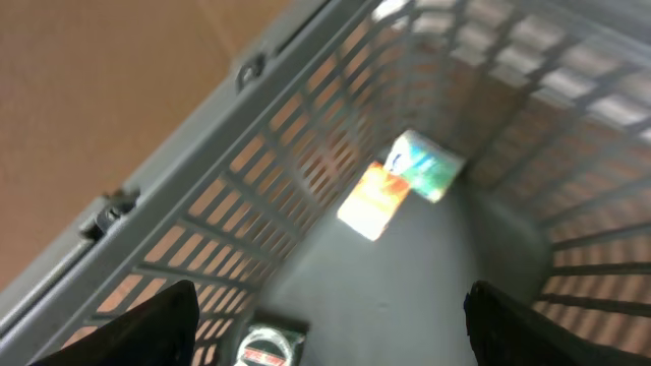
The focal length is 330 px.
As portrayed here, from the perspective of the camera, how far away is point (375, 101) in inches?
12.23

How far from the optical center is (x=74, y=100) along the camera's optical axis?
318mm

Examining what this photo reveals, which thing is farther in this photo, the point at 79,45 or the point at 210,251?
the point at 79,45

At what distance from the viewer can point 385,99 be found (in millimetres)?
319

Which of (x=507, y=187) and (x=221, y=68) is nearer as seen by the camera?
(x=507, y=187)

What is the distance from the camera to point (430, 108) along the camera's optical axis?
1.095 feet

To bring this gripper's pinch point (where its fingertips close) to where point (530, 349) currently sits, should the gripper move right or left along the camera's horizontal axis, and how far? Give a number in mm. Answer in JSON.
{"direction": "right", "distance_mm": 40}

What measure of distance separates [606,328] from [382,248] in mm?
200

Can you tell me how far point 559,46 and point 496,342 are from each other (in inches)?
8.26

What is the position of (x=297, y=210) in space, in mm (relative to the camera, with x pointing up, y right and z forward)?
(-27, -29, 323)

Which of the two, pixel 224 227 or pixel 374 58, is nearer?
pixel 224 227

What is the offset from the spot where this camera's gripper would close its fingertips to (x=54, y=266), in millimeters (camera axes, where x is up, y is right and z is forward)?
(-5, -127, 57)

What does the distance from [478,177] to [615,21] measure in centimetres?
21.0

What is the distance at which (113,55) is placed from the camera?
1.067 ft

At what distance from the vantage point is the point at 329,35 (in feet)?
0.661

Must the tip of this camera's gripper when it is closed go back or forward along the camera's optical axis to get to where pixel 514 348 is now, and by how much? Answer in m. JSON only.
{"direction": "back", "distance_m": 0.028}

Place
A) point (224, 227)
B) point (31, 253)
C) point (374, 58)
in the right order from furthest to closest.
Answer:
point (31, 253) > point (374, 58) > point (224, 227)

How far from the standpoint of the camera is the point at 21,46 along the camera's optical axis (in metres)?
0.281

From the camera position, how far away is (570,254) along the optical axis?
1.056 feet

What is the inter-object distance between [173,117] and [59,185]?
0.437 feet

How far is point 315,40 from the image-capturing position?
0.194 metres

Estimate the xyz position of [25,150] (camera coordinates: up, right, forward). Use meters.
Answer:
(0.031, -0.285, 0.308)

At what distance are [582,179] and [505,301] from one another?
0.861ft

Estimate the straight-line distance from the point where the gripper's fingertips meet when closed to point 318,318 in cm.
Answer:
29.1

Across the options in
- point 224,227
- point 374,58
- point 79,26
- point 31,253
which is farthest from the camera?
point 31,253

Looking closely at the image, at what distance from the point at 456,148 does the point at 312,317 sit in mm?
243

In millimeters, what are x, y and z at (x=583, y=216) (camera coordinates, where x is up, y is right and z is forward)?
(-30, 234, 299)
